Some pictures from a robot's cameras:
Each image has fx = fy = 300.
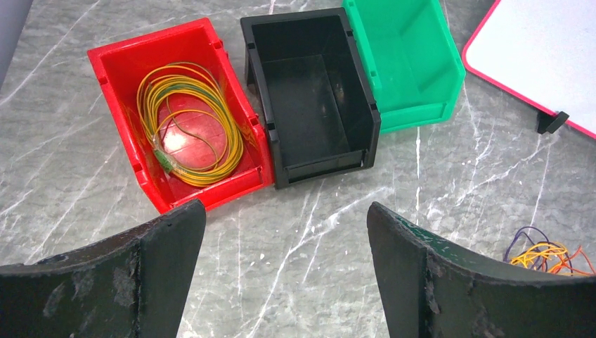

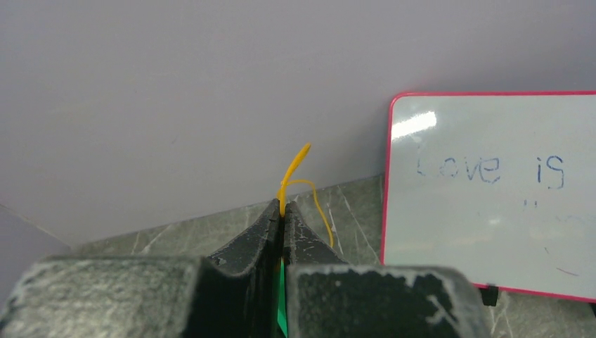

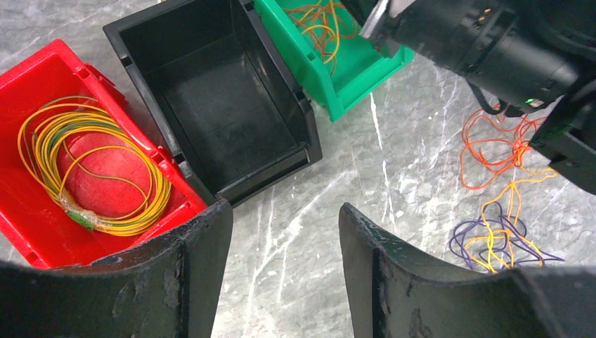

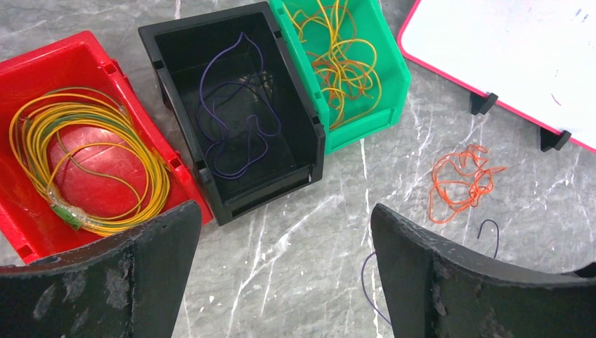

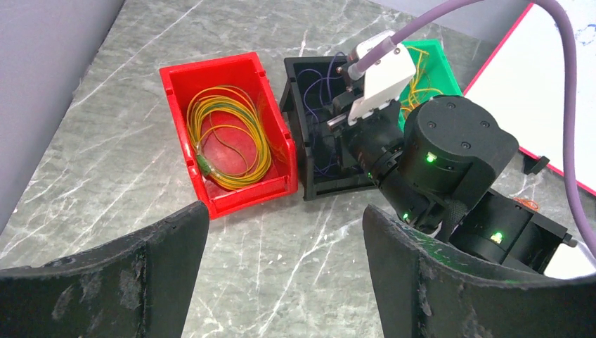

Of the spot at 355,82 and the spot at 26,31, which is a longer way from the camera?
Seen from the camera, of the spot at 355,82 and the spot at 26,31 the further one is the spot at 26,31.
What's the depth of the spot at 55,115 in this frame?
The estimated depth of the spot at 55,115 from the camera is 387 millimetres.
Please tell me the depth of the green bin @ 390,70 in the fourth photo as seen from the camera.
Seen from the camera, the green bin @ 390,70 in the fourth photo lies at a depth of 339 millimetres.
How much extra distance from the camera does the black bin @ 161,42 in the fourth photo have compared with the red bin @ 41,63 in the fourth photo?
Along the optical axis, the black bin @ 161,42 in the fourth photo is offset behind the red bin @ 41,63 in the fourth photo by 39 millimetres.
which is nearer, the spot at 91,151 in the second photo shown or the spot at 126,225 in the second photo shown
Of the spot at 91,151 in the second photo shown and the spot at 126,225 in the second photo shown, the one in front from the camera's view is the spot at 91,151 in the second photo shown.
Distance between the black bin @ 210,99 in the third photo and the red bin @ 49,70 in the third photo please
The actual distance between the black bin @ 210,99 in the third photo and the red bin @ 49,70 in the third photo is close to 136 millimetres.
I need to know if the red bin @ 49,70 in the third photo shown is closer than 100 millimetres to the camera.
no
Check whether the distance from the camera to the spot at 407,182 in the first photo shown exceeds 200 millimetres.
yes
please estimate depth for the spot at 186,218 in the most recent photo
The z-distance from the camera to the spot at 186,218 in the most recent photo is 119 millimetres.
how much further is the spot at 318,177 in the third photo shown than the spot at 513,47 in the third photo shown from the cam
The extra depth of the spot at 318,177 in the third photo shown over the spot at 513,47 in the third photo shown is 159 millimetres.
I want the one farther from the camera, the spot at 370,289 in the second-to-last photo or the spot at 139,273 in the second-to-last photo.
Between the spot at 139,273 in the second-to-last photo and the spot at 370,289 in the second-to-last photo, the one that lies farther from the camera is the spot at 370,289 in the second-to-last photo.
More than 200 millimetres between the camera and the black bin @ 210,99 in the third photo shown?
yes
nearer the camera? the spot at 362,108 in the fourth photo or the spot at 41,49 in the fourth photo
Of the spot at 362,108 in the fourth photo and the spot at 41,49 in the fourth photo, the lower depth value goes to the spot at 41,49 in the fourth photo.
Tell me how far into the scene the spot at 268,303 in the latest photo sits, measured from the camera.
The spot at 268,303 in the latest photo has a depth from the camera of 368 millimetres.
